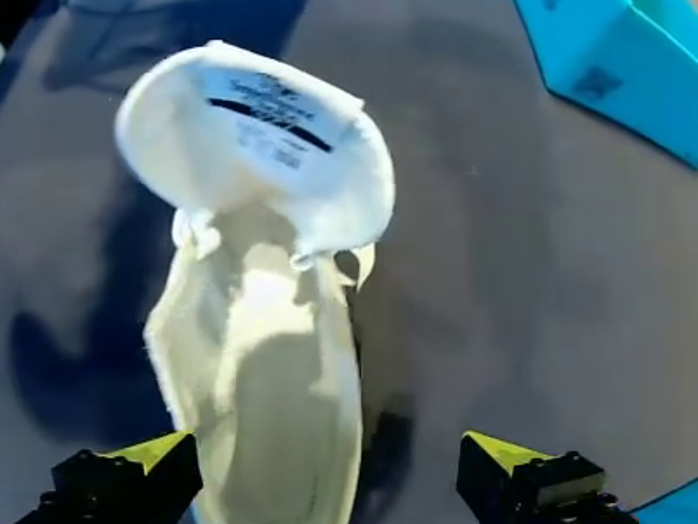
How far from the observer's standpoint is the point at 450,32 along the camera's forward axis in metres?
0.301

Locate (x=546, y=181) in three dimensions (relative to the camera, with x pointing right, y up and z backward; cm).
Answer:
(16.5, 7.1, -27.1)

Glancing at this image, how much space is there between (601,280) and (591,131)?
0.157m

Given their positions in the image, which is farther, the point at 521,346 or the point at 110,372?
the point at 521,346

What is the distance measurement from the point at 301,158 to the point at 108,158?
218 millimetres

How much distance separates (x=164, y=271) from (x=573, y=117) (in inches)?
15.23

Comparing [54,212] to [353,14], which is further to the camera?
[353,14]

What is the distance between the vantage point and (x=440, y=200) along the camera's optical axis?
0.832 feet

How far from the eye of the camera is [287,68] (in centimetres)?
6.9

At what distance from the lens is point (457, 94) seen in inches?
11.03

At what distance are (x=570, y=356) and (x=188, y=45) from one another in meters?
0.412

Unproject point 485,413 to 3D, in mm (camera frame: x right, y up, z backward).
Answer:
(95, -101, -222)

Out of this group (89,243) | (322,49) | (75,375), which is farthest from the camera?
(322,49)

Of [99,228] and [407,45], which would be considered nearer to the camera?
[99,228]

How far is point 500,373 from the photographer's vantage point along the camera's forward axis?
0.754ft

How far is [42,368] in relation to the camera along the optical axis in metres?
0.192

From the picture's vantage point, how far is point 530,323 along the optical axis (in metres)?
0.241

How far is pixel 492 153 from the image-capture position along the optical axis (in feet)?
0.885

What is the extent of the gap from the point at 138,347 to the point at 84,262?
7.8 cm

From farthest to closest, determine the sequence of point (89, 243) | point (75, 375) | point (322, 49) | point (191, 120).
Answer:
point (322, 49)
point (89, 243)
point (75, 375)
point (191, 120)

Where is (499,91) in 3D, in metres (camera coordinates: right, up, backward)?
(0.136, 0.159, -0.289)

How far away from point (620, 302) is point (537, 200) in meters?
0.120

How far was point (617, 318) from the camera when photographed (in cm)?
25.2
